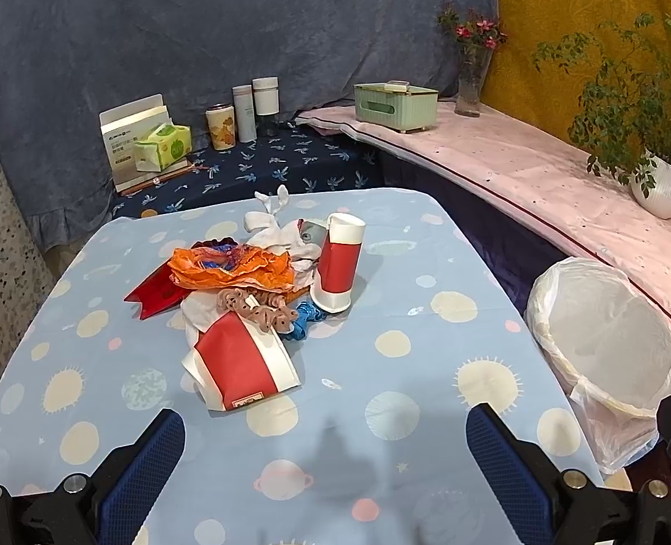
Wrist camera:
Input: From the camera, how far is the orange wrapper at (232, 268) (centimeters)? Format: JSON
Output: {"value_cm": 33.4}
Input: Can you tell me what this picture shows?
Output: A robot's two dark gripper fingers reach over a table with a pale blue patterned cloth, where crumpled red, white, orange and blue items are piled up, with a lined bin to the right and containers and plants behind.
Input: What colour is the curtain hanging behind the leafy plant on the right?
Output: It is a mustard yellow.
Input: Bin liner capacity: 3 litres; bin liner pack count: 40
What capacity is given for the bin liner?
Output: The bin liner's capacity is given as 3 litres.
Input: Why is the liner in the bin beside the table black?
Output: It isn't black; it's white.
